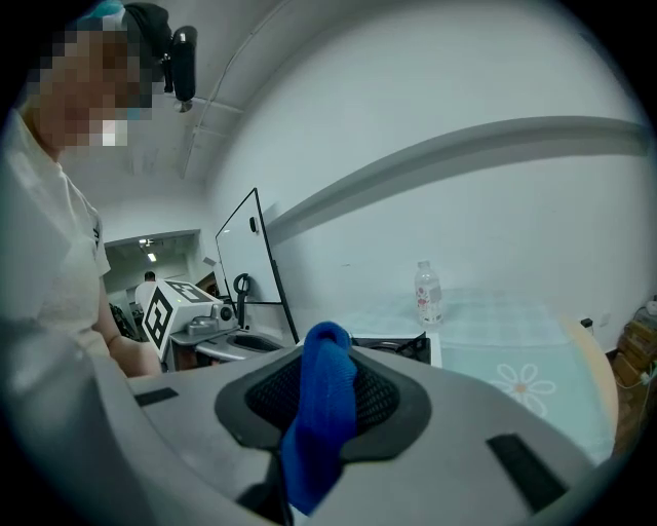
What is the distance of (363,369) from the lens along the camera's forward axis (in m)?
0.071

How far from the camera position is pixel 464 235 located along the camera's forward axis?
0.620m

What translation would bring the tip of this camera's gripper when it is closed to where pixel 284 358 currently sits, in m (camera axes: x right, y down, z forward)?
(-0.020, 0.002, -0.021)

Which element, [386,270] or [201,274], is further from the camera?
[201,274]

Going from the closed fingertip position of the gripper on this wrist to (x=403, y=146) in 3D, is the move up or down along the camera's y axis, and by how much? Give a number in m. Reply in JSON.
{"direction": "up", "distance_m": 0.616}

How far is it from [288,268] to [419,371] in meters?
1.422

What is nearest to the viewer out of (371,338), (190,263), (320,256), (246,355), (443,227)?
(246,355)

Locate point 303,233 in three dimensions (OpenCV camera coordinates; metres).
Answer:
(-0.203, -0.279, 1.226)

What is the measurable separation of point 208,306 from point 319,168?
0.951m

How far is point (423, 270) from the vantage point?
458mm

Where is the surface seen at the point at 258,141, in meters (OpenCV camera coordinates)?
(-0.650, -1.177, 1.128)

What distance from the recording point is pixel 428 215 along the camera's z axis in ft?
2.312

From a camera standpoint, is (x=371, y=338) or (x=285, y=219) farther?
(x=285, y=219)

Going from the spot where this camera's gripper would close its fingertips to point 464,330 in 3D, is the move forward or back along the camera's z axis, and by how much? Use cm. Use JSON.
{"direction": "forward", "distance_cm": 26.9}

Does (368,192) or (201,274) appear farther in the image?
(201,274)

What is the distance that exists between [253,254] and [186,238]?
3.488 m

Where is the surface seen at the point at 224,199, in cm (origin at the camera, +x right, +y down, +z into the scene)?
(-134.2, -88.4, 168.8)

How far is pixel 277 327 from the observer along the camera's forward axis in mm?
1687

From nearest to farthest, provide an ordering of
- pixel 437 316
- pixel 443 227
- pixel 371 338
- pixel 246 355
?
pixel 246 355 < pixel 371 338 < pixel 437 316 < pixel 443 227

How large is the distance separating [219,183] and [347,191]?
6.417 feet

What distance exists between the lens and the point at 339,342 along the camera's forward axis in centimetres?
9.0

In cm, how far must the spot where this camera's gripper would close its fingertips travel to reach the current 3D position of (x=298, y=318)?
149.5

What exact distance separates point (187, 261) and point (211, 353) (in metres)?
5.124

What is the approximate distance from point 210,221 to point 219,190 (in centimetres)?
64.0

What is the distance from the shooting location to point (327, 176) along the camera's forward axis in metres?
0.826

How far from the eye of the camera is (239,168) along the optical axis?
136.9 centimetres

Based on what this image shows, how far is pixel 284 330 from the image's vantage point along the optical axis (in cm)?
161.1
